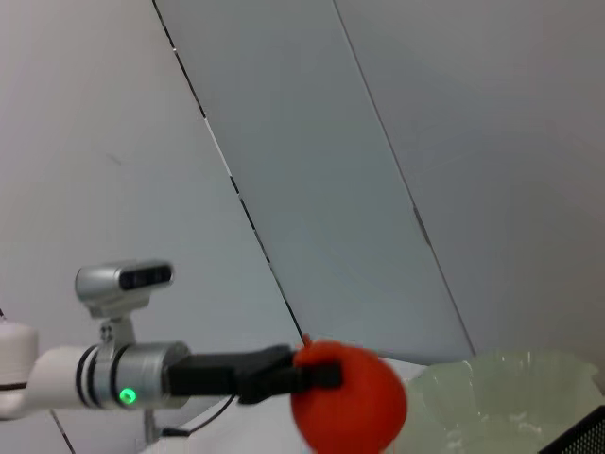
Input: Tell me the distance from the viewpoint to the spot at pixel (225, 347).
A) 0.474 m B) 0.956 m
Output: B
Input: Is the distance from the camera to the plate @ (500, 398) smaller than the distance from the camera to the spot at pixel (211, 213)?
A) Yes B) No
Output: A
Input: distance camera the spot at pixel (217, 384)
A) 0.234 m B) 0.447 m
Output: B
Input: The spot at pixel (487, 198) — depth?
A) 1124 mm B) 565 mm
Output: B
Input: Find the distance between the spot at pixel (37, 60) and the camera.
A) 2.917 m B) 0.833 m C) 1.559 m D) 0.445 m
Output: B
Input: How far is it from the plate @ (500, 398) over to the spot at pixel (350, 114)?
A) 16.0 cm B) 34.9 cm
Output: B
